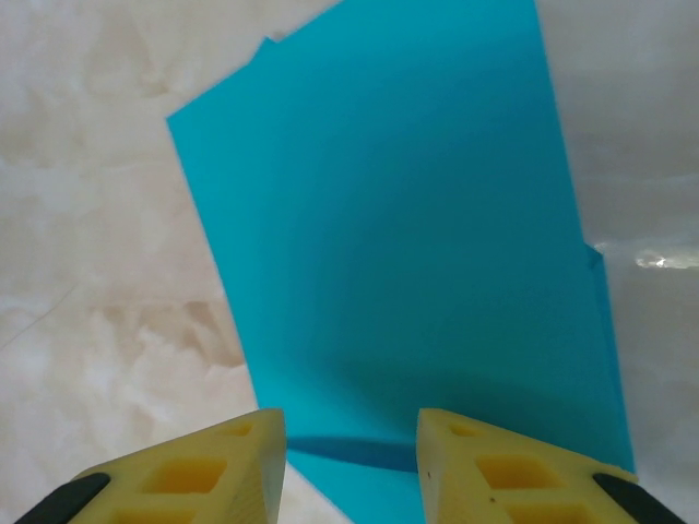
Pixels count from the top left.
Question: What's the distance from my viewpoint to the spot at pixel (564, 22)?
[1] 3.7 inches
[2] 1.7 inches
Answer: 1

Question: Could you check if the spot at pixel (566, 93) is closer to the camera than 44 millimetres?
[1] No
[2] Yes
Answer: 1

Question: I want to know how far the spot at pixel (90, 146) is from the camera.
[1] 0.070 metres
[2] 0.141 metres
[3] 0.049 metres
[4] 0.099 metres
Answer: 2

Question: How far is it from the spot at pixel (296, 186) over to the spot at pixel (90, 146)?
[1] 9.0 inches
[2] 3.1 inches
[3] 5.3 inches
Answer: 2

